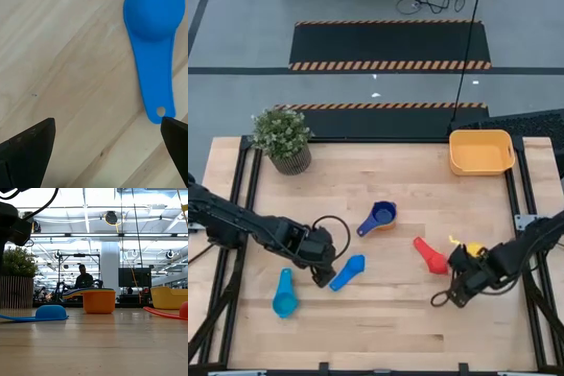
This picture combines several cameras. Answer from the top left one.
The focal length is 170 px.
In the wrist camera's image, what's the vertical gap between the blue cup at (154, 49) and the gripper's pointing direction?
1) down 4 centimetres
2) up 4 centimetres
2

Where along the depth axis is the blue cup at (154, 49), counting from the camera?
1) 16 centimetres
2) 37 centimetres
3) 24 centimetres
1

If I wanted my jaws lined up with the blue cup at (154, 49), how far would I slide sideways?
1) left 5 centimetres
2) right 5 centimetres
2

